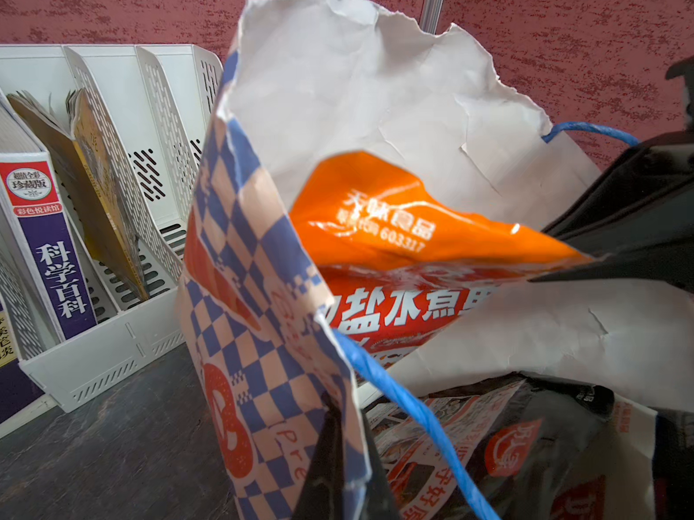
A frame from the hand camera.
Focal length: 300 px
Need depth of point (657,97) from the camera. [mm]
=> 520
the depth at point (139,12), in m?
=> 0.40
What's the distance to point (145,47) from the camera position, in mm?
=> 418
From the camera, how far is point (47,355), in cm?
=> 28
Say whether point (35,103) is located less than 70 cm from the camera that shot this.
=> Yes.
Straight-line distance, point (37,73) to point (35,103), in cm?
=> 4
